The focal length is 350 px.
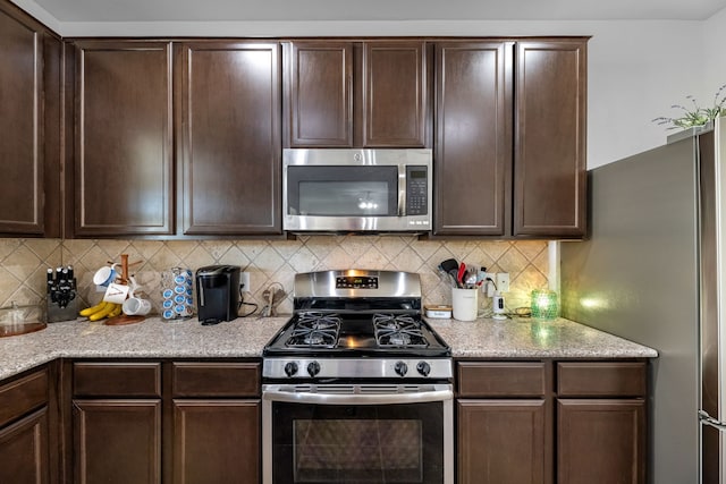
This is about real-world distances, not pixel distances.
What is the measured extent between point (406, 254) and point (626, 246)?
1.14 metres

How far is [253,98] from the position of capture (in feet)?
6.22

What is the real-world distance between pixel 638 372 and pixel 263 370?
166 centimetres

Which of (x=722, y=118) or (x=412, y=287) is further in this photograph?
(x=412, y=287)

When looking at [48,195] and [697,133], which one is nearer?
[697,133]

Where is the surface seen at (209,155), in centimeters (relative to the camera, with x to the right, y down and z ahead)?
(-84, -47, 190)

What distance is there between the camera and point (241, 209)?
75.1 inches

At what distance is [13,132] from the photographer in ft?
5.43

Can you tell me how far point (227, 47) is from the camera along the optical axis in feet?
6.19

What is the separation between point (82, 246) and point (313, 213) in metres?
1.57

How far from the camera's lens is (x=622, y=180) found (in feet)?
5.54

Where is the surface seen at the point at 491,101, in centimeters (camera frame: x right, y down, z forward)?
(70, -77, 189)

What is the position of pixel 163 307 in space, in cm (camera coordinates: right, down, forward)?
(-119, 39, 207)

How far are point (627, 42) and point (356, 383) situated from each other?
257cm

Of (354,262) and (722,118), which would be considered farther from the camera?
(354,262)

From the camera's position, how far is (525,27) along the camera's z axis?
7.08 feet

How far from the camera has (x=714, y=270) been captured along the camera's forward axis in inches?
50.1

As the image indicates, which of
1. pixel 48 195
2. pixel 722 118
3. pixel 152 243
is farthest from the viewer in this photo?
pixel 152 243

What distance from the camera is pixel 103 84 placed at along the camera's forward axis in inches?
74.6

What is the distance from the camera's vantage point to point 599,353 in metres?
1.54

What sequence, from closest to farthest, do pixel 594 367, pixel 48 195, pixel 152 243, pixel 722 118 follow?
pixel 722 118, pixel 594 367, pixel 48 195, pixel 152 243

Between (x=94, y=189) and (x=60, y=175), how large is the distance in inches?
7.4

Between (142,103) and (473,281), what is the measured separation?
6.99 feet
